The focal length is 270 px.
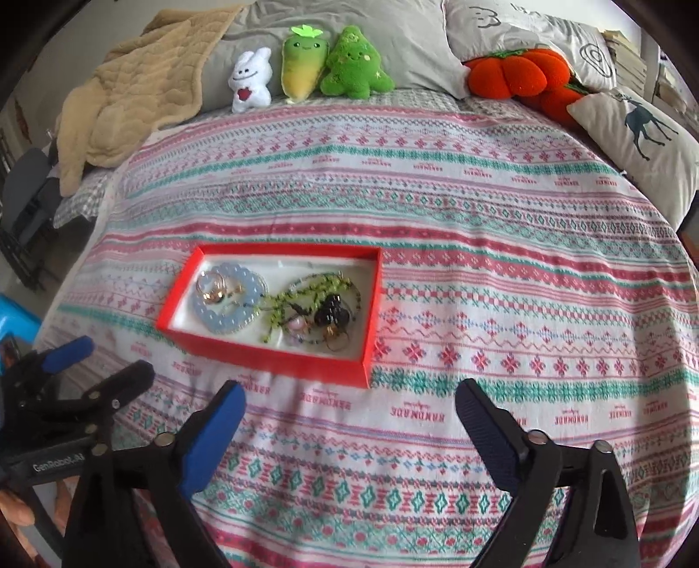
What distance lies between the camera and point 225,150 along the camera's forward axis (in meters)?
0.389

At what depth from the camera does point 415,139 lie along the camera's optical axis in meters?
0.337

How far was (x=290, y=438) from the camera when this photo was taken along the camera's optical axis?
0.617 ft

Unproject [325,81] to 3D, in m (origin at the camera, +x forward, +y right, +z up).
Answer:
(0.456, -0.058, 0.517)

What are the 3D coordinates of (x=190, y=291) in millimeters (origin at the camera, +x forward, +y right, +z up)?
(220, -149, 15)

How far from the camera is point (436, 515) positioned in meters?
0.142

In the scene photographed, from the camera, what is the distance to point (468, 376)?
0.193 meters

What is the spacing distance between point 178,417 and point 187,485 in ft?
0.634

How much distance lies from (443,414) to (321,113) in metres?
0.473

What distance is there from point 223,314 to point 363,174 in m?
0.250

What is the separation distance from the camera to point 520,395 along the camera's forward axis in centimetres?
18.0

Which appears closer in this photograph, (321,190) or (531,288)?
(531,288)

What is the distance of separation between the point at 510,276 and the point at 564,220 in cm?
15.4

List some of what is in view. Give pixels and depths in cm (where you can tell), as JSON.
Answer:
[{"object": "orange pumpkin cushion", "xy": [516, 74]}, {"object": "bedspread", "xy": [480, 261], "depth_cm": 23.9}, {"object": "red jewelry box", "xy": [280, 365], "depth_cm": 19.1}, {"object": "deer pillow", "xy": [642, 130]}, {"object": "green beaded string", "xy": [302, 297]}, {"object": "pale blue bead bracelet", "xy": [218, 319]}]

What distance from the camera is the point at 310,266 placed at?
22.0 cm

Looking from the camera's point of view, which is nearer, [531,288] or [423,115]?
[531,288]

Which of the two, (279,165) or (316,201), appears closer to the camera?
(316,201)

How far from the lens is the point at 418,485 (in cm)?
15.8
